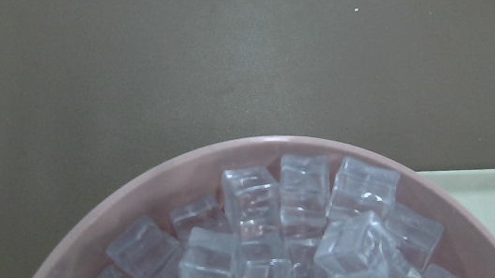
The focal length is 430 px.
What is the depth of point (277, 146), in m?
0.181
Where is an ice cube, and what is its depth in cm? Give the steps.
Location: (146, 252)
Edge pixels: (131, 275), (170, 235)
Apparent size = sqrt((170 - 131)^2 + (275 - 235)^2) = 56 px
Physical size: about 2.2 cm
Distance from the camera = focal length * physical size / apparent size = 430 * 2.2 / 56 = 16.9 cm
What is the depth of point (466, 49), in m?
0.346
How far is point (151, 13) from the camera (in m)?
0.320
